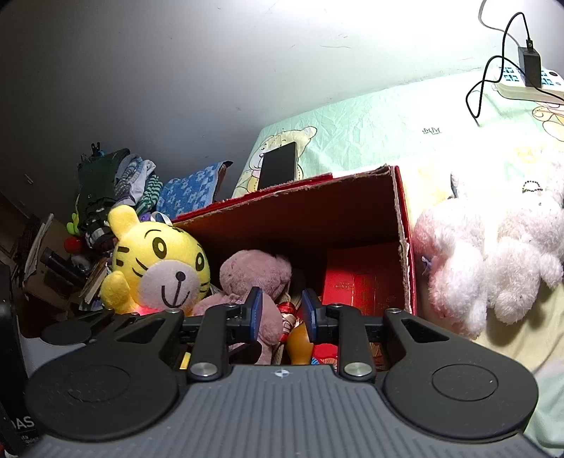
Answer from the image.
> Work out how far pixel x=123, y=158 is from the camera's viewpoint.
25.0 inches
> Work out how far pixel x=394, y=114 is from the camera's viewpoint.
16.7 inches
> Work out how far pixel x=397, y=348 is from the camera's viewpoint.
2.6 inches
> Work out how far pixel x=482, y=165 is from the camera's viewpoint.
10.8 inches
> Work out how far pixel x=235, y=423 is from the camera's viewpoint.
1.5 inches
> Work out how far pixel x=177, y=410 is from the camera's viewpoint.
1.6 inches
